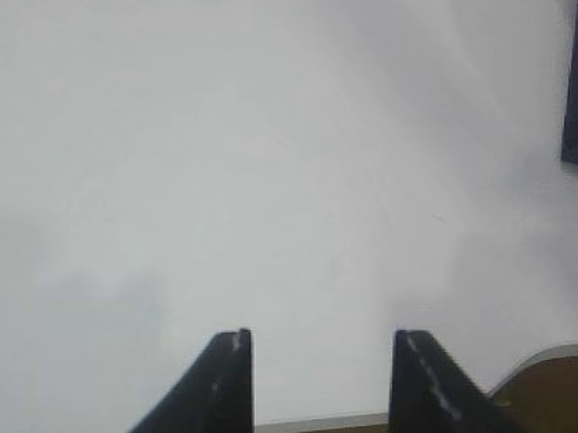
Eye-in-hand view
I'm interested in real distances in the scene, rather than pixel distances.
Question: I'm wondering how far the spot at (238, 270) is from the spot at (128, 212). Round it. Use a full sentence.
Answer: Going straight from the spot at (128, 212) to the spot at (238, 270) covers 8 centimeters.

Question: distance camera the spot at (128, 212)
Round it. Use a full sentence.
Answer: The distance between the lens and the spot at (128, 212) is 39 centimeters.

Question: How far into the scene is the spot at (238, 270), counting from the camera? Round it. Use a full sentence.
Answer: From where the picture was taken, the spot at (238, 270) is about 37 centimeters away.

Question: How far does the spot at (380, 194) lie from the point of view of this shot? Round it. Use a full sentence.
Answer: The camera is separated from the spot at (380, 194) by 40 centimeters.

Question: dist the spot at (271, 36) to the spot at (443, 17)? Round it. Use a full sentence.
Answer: A straight line from the spot at (271, 36) to the spot at (443, 17) would be 12 centimeters long.

